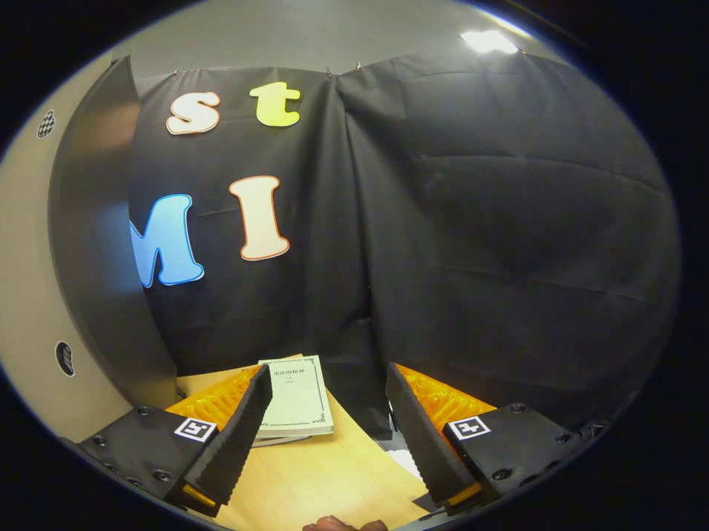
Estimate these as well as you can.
Which is closer to where the photo was taken from, the surface at 425,104 or the surface at 300,445? Tell me briefly.
Answer: That's the surface at 300,445.
The surface at 286,364 and the surface at 445,332: how much farther off is the second one, in millimeters? Roughly is fine. Tell me briefly.
Answer: By about 154 millimetres.
How far off is the surface at 233,136 from whoever took this picture, in millimeters? Roughly is fine. Tell me briefly.
Answer: That's 606 millimetres.
Tell me the distance between the camera and the surface at 170,144. In millimeters, please. Roughly is fine. Tell me briefly.
Answer: The surface at 170,144 sits about 472 millimetres away.
Give me the range from the camera to the surface at 268,234. In millimeters, please. Roughly is fine. Tell me briefly.
Answer: 724 millimetres or so.
Distance of the surface at 445,332 relative to the surface at 300,445, in millimeters? Roughly is fine. Tell me briefly.
Answer: Roughly 548 millimetres.
Kindly provide the distance between the surface at 233,136 and the surface at 268,234. In millimeters, please. Roughly is fine. Tell me briefly.
Answer: Around 424 millimetres, point to point.
Estimate, in the real 3D scene, the distance from the surface at 286,364 to the surface at 425,104. In millimeters, please. Roughly is fine. Tell me briefly.
Answer: They're about 979 millimetres apart.
